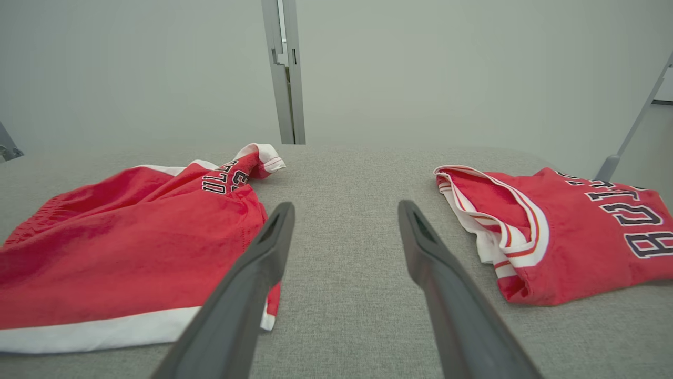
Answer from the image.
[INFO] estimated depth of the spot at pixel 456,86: 0.685 m
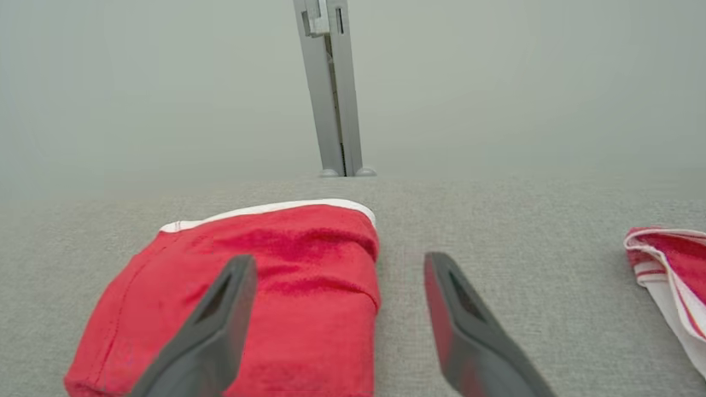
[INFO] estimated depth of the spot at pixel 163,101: 0.769 m
